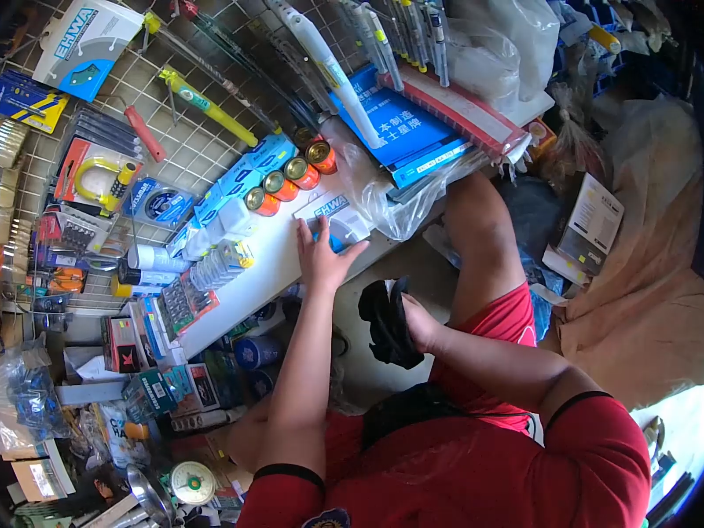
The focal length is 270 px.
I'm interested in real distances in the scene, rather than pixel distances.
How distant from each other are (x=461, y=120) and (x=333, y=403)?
0.863 metres

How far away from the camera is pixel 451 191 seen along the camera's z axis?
1.990ft

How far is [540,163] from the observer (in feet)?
1.660

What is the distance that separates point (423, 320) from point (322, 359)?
0.586ft

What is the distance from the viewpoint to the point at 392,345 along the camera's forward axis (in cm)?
45.7

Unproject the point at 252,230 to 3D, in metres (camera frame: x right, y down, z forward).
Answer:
(-0.232, -0.080, 0.604)

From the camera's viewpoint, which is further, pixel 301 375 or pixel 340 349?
pixel 340 349

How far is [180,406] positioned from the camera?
0.627 meters

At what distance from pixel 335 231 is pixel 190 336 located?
54.1 cm

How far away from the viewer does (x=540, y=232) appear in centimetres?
51.0

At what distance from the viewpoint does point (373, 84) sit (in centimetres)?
51.6

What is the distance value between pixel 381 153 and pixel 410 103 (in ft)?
0.466

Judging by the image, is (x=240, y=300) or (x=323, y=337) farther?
(x=240, y=300)

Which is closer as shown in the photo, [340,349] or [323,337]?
[323,337]

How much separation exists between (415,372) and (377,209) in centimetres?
55.3

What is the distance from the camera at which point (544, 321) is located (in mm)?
492

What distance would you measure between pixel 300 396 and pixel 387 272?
57.2 cm

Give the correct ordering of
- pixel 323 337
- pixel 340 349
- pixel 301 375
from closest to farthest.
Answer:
pixel 301 375 < pixel 323 337 < pixel 340 349

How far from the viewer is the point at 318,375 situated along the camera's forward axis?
41.5 cm

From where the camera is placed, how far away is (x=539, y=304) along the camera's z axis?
0.506m

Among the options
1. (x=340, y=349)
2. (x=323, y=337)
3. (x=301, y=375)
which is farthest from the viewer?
(x=340, y=349)

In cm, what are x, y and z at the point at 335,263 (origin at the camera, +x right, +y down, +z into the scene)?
(-3.0, -0.1, 50.2)

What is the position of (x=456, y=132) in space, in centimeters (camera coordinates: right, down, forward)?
(19.9, -24.8, 44.2)
